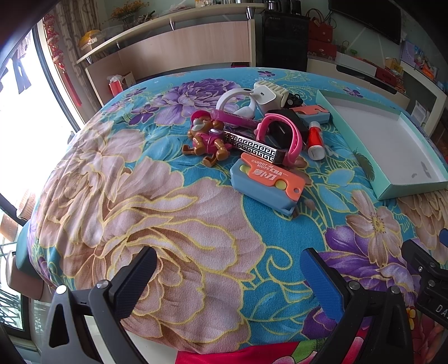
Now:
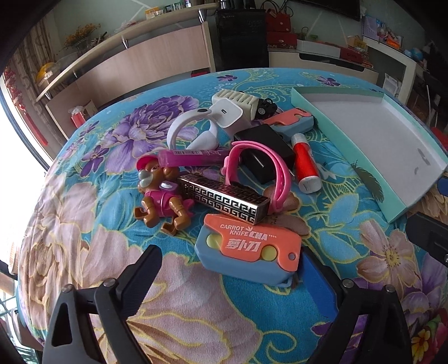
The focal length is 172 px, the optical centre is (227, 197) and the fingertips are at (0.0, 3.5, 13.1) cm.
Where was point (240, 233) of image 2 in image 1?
[264, 167]
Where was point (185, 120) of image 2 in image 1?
[233, 94]
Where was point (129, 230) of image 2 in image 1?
[173, 161]
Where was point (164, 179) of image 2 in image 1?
[212, 128]
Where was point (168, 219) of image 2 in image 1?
[210, 155]
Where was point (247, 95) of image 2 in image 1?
[281, 87]
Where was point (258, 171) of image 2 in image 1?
[280, 139]
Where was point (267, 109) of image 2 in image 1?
[295, 101]
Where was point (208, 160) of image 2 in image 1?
[246, 123]
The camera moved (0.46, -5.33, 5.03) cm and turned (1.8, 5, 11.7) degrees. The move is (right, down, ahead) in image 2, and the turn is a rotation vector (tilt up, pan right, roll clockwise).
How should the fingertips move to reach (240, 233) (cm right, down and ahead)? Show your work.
Same point in image 1: (264, 167)
Lens distortion: small
Corrected for the turn = (264, 167) rotated by (-1.8, -5, -11.7) degrees = (242, 168)
Shift in y = 168 - 233 = -65 px
Pixels from centre = 168 - 197 = -29 px
Depth = (focal length × move down - pixels from centre × move ahead) / shift = (172 × (-5.33) - (-29) × 5.03) / (-65) = (-916.76 - (-145.87)) / (-65) = -770.89 / (-65) = 11.9 cm
Right of the camera = (x - centre x) × depth / focal length = (240 - 227) × 11.9 / 172 = 0.9 cm
Down from the camera = (y - centre y) × depth / focal length = (233 - 197) × 11.9 / 172 = 2.5 cm
Offset = (right, down, depth) - fingertips = (0.9, 2.5, 11.9) - (0.0, 3.5, 13.1) = (0.9, -1.0, -1.2) cm
Is that point where the fingertips would close? maybe
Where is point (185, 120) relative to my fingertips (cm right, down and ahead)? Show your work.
Same point in image 1: (233, 94)
Lens distortion: too large to triangulate
Depth ≈ 14.6 cm
Right of the camera ≈ -3.9 cm
Down from the camera ≈ -7.2 cm
Offset = (right, down, depth) - fingertips = (-3.9, -7.2, 14.6) - (0.0, 3.5, 13.1) = (-3.9, -10.7, 1.5) cm
Is that point where the fingertips would close? no
